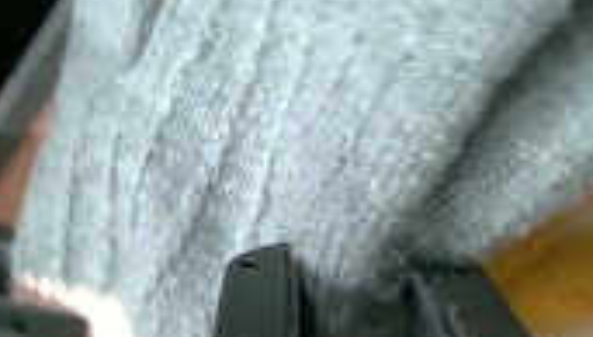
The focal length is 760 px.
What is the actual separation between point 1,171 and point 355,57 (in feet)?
0.483

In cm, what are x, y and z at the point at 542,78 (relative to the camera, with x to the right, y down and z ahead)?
(3.1, -1.1, 9.8)

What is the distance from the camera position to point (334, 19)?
109 mm

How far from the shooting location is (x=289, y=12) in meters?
0.116

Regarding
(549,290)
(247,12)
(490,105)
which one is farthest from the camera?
(549,290)

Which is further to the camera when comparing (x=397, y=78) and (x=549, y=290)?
(x=549, y=290)

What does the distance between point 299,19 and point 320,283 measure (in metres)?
0.040

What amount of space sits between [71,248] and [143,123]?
28mm

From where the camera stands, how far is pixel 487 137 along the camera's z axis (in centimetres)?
9.8

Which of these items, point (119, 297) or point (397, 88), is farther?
point (119, 297)

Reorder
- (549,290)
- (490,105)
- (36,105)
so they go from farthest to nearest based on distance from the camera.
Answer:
1. (36,105)
2. (549,290)
3. (490,105)

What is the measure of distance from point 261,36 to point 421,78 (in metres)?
0.031

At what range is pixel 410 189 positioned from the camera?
95 mm

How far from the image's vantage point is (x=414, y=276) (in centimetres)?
9.6

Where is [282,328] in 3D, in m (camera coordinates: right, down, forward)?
(-0.001, 0.017, 0.079)

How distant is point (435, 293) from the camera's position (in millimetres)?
90

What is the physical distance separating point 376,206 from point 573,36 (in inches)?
1.28

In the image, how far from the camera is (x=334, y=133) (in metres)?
0.102

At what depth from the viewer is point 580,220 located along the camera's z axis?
0.526ft

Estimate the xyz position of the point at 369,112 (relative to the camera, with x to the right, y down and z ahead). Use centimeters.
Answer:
(0.9, -0.7, 9.9)

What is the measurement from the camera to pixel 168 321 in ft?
0.382

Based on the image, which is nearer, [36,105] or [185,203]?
[185,203]
